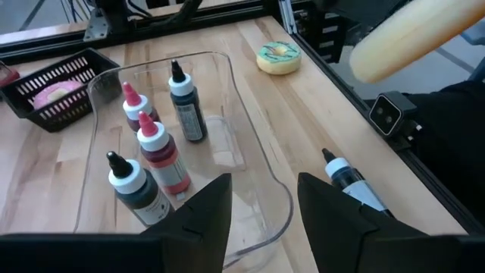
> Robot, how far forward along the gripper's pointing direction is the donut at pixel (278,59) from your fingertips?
14.2 in.
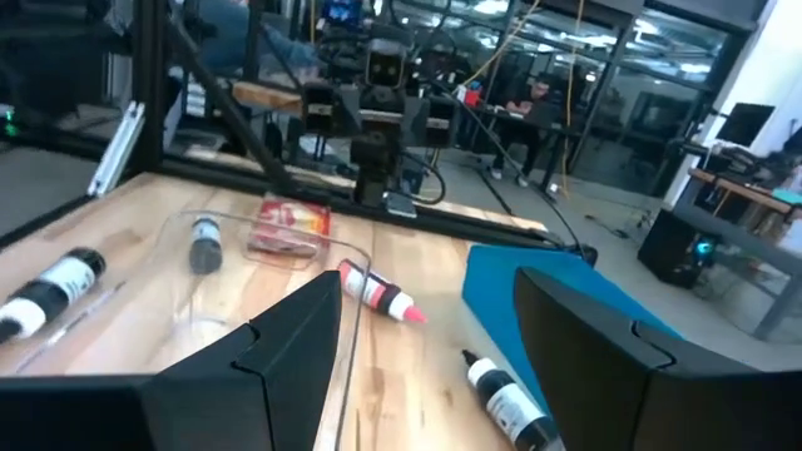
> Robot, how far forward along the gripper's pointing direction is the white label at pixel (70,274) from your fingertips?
8.3 in.
